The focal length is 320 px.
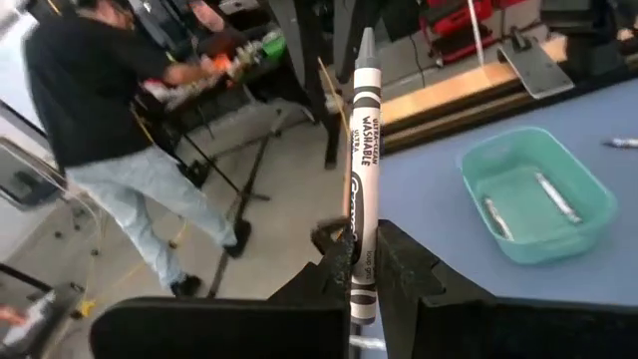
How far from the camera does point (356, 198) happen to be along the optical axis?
0.099 metres

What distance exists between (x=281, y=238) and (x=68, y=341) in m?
1.642

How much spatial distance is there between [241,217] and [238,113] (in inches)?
75.32

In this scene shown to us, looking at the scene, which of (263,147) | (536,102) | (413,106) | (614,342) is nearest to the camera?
(614,342)

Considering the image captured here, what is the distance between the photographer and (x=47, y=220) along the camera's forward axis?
11.761ft

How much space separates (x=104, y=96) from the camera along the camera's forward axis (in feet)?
4.141

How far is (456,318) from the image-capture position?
4.5 cm

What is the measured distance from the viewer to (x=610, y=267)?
29.9 cm

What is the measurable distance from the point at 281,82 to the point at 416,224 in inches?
80.40

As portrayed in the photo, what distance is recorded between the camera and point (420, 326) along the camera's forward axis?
0.057 metres

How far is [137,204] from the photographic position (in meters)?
1.560

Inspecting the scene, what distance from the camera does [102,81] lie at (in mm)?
1232

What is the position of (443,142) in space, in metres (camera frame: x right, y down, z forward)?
(0.197, -0.066, 0.523)

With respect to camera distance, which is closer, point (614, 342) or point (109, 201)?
point (614, 342)

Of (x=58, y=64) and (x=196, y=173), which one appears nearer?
(x=58, y=64)

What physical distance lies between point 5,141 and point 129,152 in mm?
2916

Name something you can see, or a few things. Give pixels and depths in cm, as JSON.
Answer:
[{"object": "grey crayon", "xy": [364, 179], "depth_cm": 9.8}]

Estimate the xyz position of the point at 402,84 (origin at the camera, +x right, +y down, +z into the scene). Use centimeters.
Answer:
(59.0, -72.0, 235.9)
